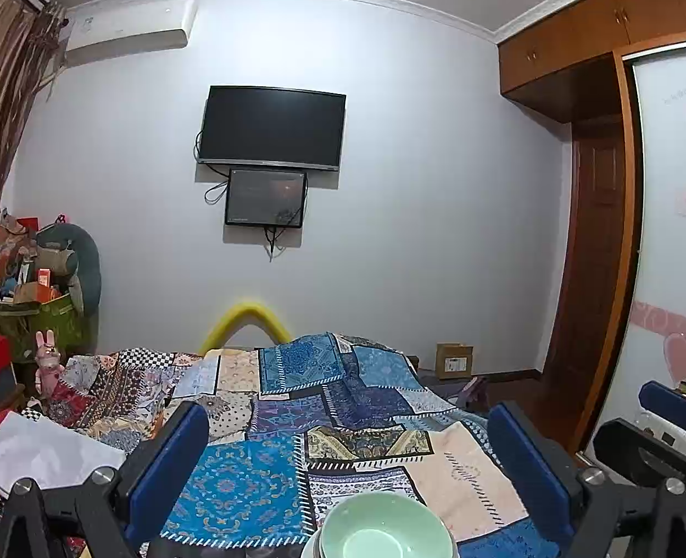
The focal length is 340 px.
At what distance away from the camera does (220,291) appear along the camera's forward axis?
171.2cm

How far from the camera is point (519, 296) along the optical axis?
2.15 metres

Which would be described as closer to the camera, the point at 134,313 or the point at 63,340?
the point at 63,340

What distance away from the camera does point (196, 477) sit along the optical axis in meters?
0.44

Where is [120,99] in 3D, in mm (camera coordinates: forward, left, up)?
(1419, 1266, 1056)

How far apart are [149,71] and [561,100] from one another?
2.55 metres

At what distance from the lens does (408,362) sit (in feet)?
3.59

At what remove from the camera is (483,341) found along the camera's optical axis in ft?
7.00

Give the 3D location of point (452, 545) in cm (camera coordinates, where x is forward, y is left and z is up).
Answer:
(26.6, -11.8, -28.5)

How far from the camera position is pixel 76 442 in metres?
0.54

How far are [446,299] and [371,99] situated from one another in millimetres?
1273

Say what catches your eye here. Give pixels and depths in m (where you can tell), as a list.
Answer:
- bowl [387,544]: 0.300 m
- pink toy rabbit [46,363]

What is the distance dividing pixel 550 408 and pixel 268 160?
230.2 centimetres

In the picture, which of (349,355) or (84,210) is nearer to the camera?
(349,355)

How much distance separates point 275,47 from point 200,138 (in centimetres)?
69.4

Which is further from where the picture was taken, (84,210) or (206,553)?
(84,210)

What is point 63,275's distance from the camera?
130.5 centimetres

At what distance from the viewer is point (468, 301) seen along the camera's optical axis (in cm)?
205.0
